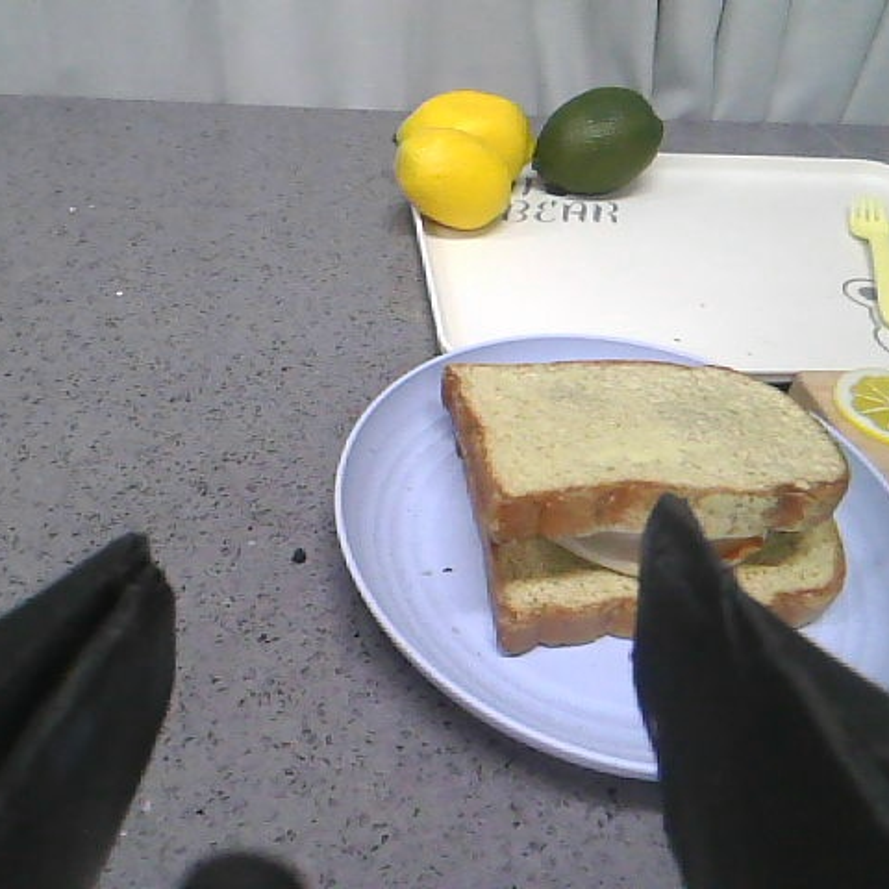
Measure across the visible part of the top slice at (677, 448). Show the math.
Real size ≈ 14.3 cm
Endpoints: (462, 453), (838, 446)
Apparent size = sqrt((838 - 462)^2 + (453 - 446)^2) = 376 px
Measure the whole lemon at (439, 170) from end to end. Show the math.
Real size ≈ 7.5 cm
Endpoints: (397, 150), (507, 204)
Apparent size = sqrt((507 - 397)^2 + (204 - 150)^2) = 123 px
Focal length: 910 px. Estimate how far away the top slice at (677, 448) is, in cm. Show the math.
Depth = focal length * real size / apparent size = 910 * 14.3 / 376 = 34.6 cm
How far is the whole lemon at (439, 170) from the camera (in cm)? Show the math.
Depth = focal length * real size / apparent size = 910 * 7.5 / 123 = 55.5 cm
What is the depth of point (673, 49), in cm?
72.6
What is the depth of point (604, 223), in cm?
59.8
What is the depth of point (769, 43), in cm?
73.5
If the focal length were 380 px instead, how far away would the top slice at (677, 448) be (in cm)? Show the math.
Depth = focal length * real size / apparent size = 380 * 14.3 / 376 = 14.5 cm
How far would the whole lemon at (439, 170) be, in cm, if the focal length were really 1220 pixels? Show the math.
Depth = focal length * real size / apparent size = 1220 * 7.5 / 123 = 74.4 cm
